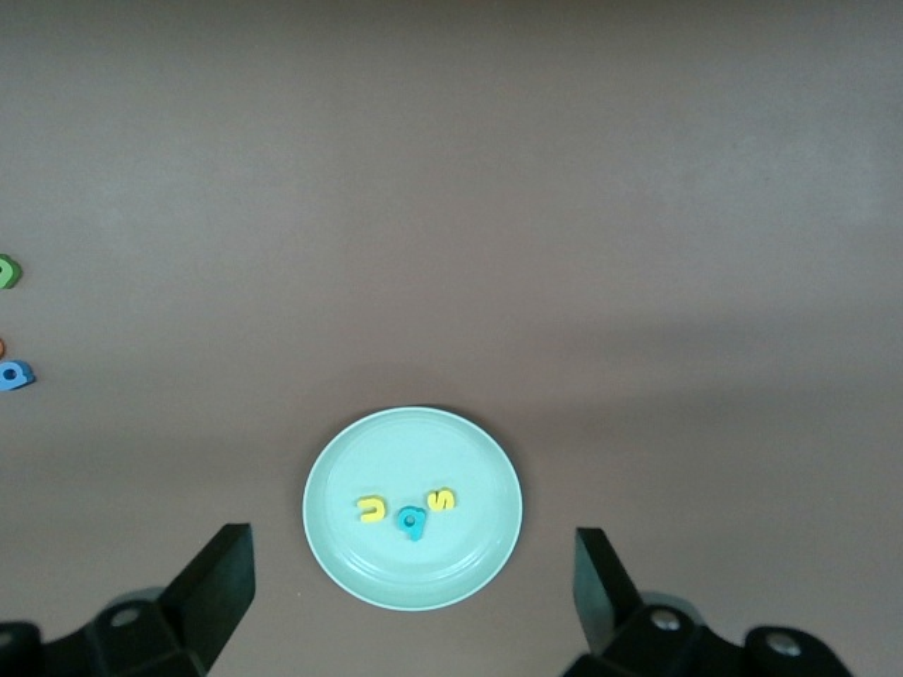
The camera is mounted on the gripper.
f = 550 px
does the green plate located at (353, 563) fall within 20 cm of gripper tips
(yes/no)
no
